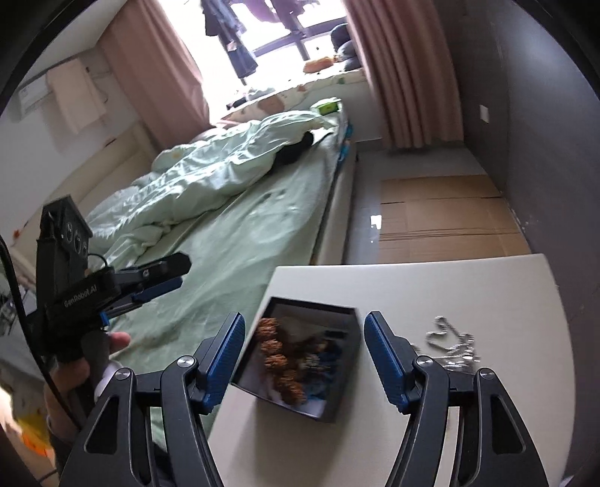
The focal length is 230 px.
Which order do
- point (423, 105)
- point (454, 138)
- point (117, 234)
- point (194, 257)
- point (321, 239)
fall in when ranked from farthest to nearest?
1. point (454, 138)
2. point (423, 105)
3. point (117, 234)
4. point (321, 239)
5. point (194, 257)

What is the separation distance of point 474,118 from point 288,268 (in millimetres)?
1405

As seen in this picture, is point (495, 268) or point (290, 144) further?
point (290, 144)

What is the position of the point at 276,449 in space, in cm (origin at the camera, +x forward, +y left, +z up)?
(18.3, 2.8, -20.6)

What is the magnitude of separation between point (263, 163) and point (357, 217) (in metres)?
0.591

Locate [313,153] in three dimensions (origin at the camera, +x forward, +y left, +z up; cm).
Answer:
(71.6, -3.5, 34.7)

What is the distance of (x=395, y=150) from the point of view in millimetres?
1452

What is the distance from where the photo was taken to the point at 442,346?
7.97 inches

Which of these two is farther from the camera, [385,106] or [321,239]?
[385,106]

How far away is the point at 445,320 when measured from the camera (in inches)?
8.62

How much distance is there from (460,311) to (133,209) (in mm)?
1266

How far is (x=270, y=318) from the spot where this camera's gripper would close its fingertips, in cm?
11.2

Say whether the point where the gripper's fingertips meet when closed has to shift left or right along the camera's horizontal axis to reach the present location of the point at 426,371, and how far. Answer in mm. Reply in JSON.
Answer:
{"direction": "right", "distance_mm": 44}

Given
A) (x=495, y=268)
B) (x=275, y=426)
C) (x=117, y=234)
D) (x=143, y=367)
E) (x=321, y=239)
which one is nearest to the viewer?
(x=275, y=426)

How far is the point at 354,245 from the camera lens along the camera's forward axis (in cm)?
98.0

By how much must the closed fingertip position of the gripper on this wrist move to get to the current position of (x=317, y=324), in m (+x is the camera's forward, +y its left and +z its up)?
(0.139, -0.016, -0.043)

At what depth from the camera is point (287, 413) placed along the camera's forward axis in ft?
0.697

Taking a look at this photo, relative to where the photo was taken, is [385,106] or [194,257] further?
[385,106]

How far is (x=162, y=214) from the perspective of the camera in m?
0.711

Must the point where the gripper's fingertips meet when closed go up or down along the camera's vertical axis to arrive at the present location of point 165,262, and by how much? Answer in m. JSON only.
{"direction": "up", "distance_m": 0.033}

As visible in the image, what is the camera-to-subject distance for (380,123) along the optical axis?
1254 mm

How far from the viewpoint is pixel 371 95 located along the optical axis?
4.001 ft

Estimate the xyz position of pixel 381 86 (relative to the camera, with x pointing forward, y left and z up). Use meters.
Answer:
(1.063, -0.484, 1.048)

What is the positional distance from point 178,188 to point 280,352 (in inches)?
29.25

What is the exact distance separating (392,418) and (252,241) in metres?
0.405

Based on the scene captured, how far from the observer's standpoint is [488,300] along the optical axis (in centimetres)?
20.6

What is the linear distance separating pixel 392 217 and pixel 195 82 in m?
1.721
